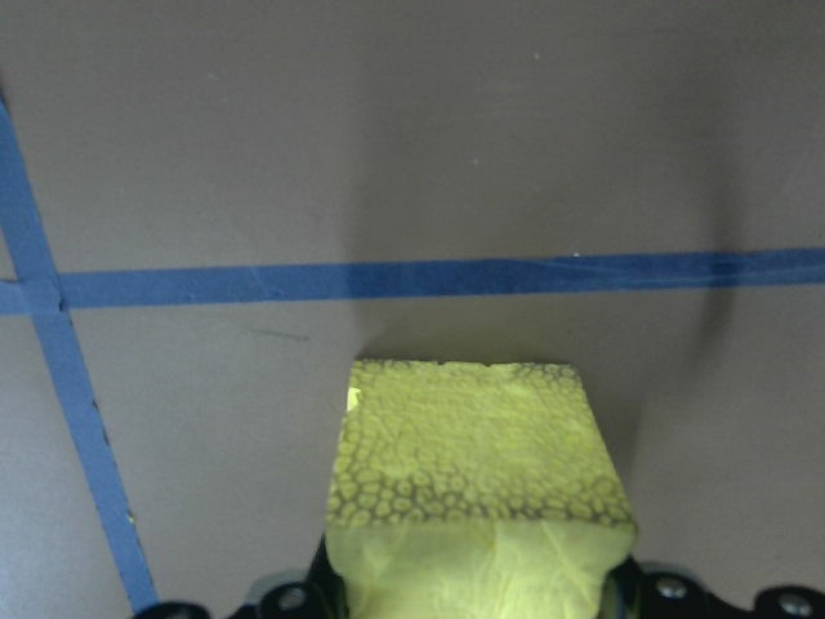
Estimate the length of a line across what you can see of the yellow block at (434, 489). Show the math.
True size: about 5.9 cm
Opposite edges: (329, 489), (623, 489)
Size in the image = 623 - 329 = 294 px
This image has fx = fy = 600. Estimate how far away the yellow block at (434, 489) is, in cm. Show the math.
Distance from the camera = focal length * true size / size in the image = 600 * 5.9 / 294 = 12.0 cm
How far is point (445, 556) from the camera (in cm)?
11.2
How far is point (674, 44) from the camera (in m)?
0.13
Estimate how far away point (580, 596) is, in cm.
11.6
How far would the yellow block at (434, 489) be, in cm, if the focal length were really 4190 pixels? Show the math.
Distance from the camera = focal length * true size / size in the image = 4190 * 5.9 / 294 = 84.1 cm
